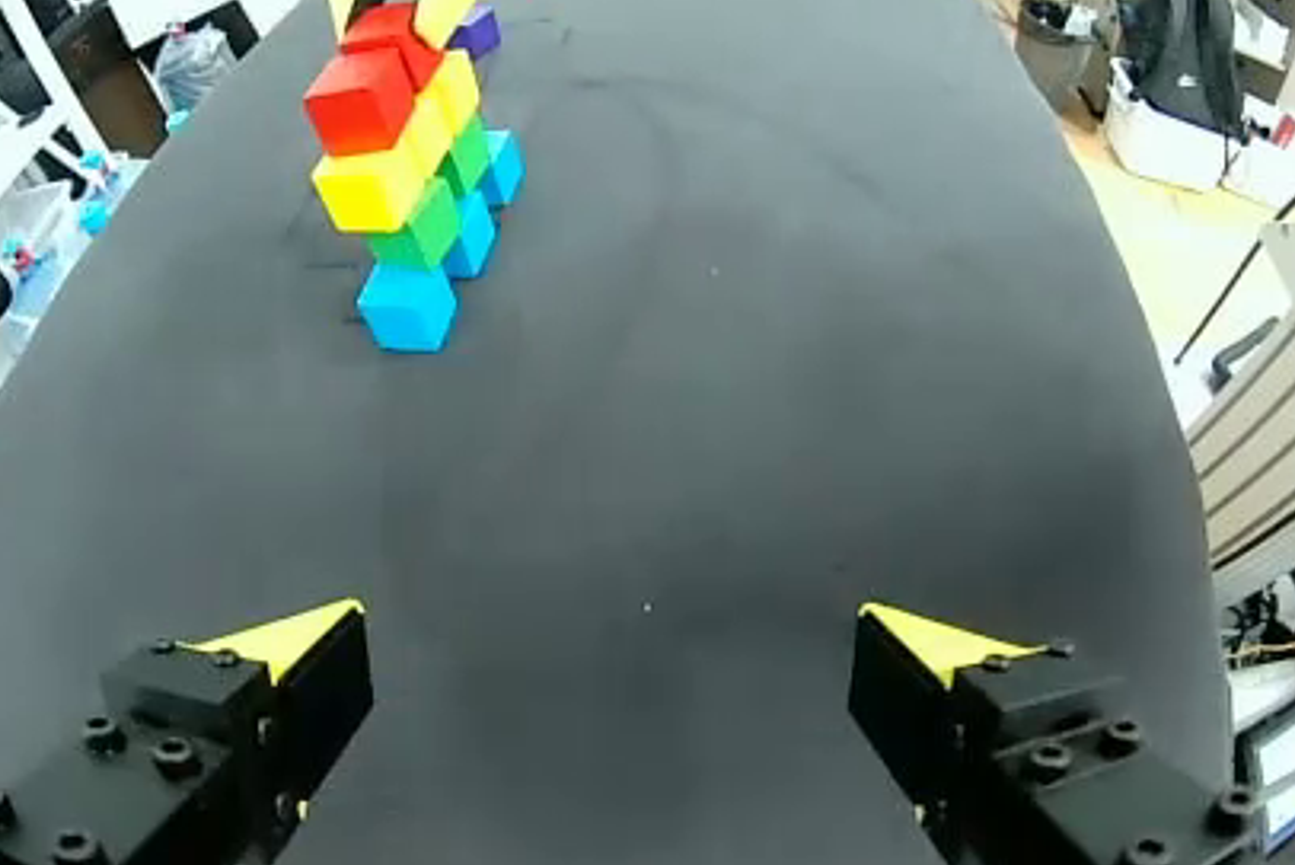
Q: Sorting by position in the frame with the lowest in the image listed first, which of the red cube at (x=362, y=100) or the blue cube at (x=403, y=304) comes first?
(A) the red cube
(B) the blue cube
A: (B) the blue cube
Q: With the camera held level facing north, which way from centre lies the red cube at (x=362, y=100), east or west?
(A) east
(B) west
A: (B) west
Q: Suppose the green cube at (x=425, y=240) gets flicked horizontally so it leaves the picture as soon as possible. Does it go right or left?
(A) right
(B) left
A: (B) left
